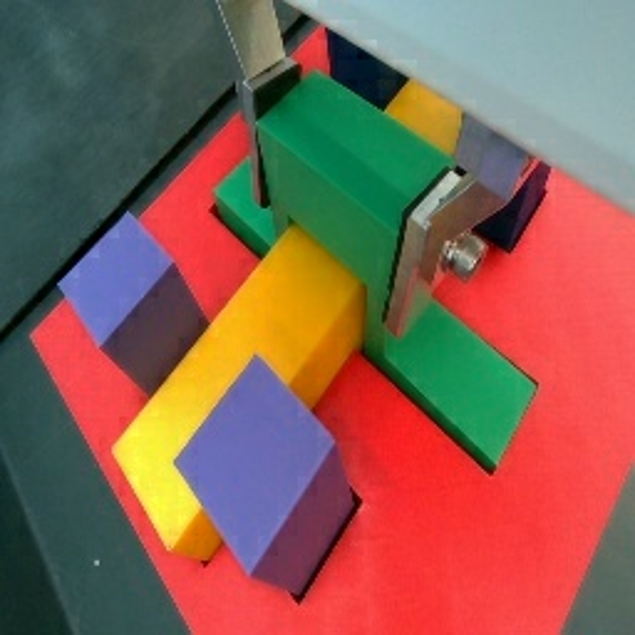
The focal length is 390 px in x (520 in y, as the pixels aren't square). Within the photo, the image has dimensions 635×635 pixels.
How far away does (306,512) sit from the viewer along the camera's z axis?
9.9 centimetres

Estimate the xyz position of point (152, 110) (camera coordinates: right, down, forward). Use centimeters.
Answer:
(-12.5, -12.5, 30.6)

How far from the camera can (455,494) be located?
0.134 metres

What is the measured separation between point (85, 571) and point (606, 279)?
26.5 cm

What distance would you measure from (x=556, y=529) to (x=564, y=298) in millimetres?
69

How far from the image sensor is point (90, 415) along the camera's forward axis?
0.172m

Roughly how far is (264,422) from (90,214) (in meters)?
0.259

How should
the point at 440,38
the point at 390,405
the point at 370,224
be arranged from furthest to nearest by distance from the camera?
the point at 390,405, the point at 370,224, the point at 440,38

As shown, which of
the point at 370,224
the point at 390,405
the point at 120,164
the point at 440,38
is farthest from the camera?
the point at 120,164

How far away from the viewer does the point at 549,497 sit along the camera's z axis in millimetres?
128

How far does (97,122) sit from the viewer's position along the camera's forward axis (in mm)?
290

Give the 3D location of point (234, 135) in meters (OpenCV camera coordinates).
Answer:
(-0.045, -0.083, 0.231)

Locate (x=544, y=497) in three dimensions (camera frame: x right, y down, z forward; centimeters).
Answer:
(7.8, 4.5, 12.9)

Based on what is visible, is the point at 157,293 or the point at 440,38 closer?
the point at 440,38

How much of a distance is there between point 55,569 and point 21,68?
25.0 cm

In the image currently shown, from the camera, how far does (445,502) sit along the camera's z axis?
0.134 meters

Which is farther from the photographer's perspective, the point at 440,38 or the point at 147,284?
the point at 147,284

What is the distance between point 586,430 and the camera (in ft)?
0.442

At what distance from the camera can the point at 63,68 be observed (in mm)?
280

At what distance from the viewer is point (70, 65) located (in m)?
0.281

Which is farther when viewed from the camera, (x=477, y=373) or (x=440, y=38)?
(x=477, y=373)

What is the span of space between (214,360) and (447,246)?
0.274 ft

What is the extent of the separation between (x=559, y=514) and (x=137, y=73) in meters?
0.338
